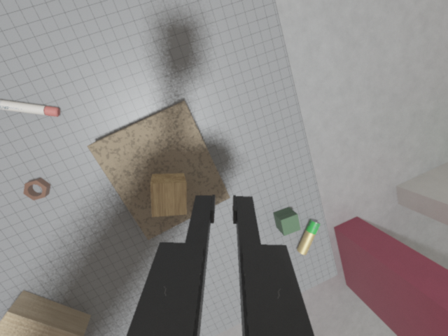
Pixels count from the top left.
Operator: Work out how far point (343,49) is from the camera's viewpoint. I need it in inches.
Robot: around 49.9 in
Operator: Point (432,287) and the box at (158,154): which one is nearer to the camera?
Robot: the box at (158,154)
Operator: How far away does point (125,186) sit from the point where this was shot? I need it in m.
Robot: around 0.247 m
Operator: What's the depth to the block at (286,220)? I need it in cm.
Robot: around 31.2 cm
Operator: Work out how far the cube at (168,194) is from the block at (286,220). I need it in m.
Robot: around 0.163 m
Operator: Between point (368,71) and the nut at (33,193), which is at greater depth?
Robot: point (368,71)
